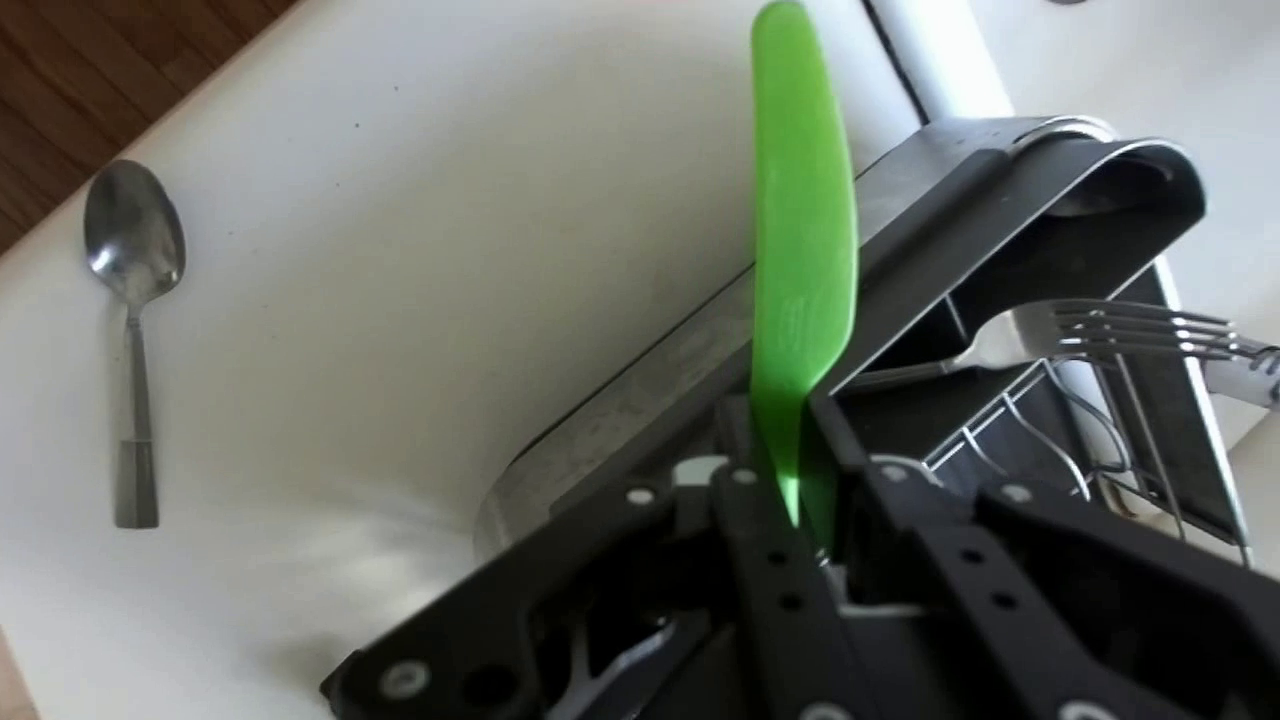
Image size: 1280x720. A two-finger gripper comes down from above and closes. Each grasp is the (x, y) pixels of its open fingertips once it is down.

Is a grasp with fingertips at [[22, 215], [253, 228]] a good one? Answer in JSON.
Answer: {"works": true}

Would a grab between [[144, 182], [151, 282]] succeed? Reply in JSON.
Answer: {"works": false, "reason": "too_narrow"}

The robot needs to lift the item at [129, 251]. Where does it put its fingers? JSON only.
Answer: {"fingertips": [[59, 234], [218, 236]]}

